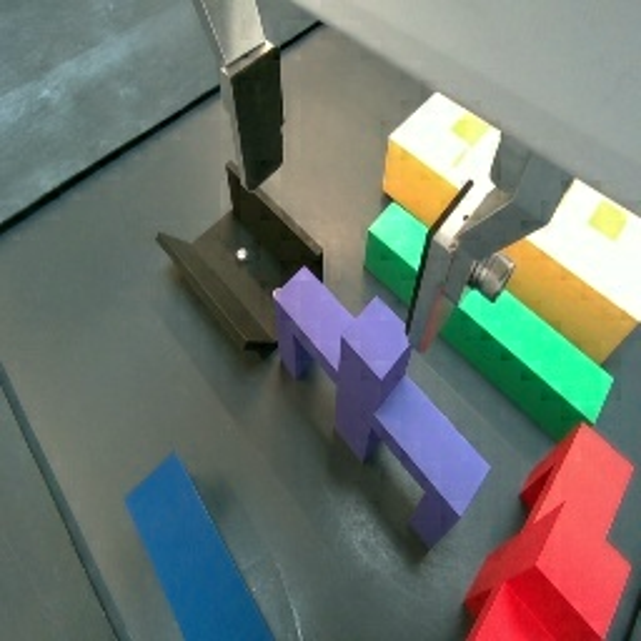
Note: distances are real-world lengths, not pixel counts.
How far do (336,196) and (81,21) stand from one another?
1.054 feet

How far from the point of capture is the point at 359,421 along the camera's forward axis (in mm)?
258

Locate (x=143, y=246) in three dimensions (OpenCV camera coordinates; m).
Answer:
(-0.165, -0.054, 0.379)

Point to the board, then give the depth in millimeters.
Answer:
(602, 254), 307 millimeters

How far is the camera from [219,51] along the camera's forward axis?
0.481 ft

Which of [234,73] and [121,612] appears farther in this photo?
[121,612]

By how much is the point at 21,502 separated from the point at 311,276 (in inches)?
8.84

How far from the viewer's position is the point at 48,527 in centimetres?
25.5

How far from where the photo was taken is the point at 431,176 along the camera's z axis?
0.355 metres

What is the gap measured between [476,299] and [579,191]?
13.3 centimetres

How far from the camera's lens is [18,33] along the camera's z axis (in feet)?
1.352

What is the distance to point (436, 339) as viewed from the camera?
0.335m

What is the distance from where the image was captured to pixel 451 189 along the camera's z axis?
346 mm

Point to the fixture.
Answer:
(231, 264)

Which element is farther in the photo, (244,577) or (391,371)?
(244,577)

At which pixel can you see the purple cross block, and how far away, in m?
[376, 399], 0.223 m

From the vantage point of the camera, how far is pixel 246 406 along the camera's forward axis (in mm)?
309

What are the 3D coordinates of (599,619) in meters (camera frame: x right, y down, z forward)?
(0.118, 0.093, 0.160)

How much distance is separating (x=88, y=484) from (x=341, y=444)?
0.611ft
